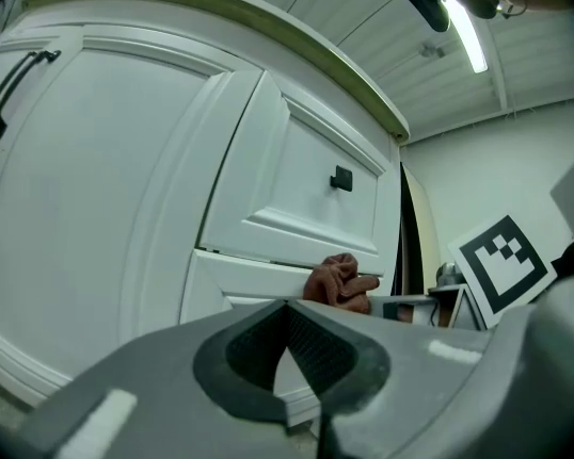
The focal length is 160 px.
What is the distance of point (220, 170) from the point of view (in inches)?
5.12

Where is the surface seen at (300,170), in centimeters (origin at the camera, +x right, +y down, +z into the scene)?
(1.6, -6.9, 18.0)

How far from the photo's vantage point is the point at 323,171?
0.200 metres

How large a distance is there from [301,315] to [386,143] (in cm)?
38.1

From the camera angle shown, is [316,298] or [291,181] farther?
[291,181]

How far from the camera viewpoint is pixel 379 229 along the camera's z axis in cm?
25.8

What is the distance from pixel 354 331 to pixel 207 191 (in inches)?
5.52

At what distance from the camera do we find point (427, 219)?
169.9 cm

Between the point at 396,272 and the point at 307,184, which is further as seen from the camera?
the point at 396,272

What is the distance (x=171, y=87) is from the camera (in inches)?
4.03

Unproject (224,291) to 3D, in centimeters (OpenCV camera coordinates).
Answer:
(-5.3, 5.3, 12.7)

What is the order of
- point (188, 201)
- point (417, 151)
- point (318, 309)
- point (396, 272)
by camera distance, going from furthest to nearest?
point (417, 151)
point (396, 272)
point (188, 201)
point (318, 309)

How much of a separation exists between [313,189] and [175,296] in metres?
0.179

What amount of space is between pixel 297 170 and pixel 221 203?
0.095 meters

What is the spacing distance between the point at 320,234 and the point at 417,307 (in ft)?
0.396

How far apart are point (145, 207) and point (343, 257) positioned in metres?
0.198

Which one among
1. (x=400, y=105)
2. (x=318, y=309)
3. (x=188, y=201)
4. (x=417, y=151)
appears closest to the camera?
(x=318, y=309)

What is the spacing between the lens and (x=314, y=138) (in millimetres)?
191

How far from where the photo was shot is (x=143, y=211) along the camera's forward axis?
99mm

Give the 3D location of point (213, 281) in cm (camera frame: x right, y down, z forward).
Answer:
(-6.0, 4.4, 12.3)

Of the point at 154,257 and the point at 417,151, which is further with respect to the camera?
the point at 417,151

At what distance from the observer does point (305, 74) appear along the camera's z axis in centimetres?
18.4

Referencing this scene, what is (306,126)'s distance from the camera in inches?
7.28
